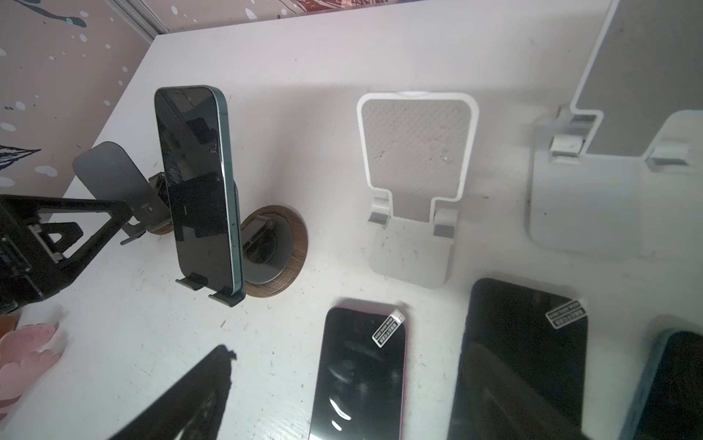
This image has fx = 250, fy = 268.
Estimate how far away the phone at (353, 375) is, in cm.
20.6
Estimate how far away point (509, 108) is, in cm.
23.8
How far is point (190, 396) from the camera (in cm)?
7.2
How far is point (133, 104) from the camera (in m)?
0.461
